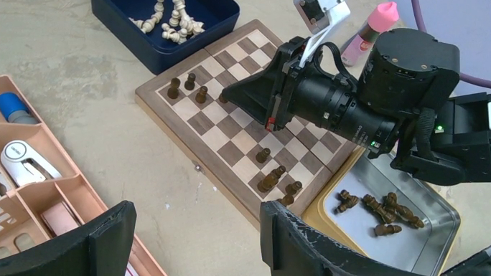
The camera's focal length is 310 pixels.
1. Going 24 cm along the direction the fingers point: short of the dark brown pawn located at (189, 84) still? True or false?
true
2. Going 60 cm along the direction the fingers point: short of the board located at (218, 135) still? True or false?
false
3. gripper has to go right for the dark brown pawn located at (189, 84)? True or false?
false
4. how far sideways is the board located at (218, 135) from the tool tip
From here, 0.9 cm to the right.
